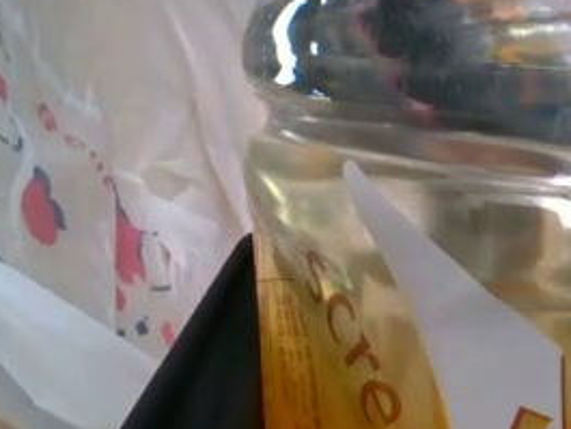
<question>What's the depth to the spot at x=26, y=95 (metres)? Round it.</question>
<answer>About 0.35 meters.</answer>
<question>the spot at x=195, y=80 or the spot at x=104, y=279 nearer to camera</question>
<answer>Looks like the spot at x=104, y=279.</answer>
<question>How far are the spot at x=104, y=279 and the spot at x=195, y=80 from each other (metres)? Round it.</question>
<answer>Approximately 0.16 meters.</answer>
